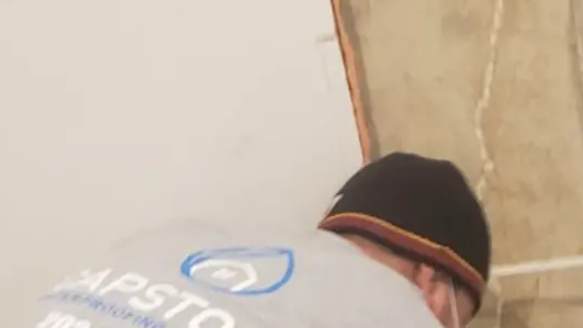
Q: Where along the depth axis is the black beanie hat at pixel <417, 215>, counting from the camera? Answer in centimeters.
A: approximately 237.1 centimeters
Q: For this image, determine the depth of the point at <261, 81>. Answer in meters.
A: approximately 2.471 meters
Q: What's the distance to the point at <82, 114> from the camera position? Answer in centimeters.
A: approximately 246.3 centimeters
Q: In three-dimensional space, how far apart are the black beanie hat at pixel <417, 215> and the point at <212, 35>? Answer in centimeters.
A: approximately 37.3 centimeters
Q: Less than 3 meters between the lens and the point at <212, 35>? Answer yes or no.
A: yes
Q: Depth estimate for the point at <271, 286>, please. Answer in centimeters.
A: approximately 215.6 centimeters
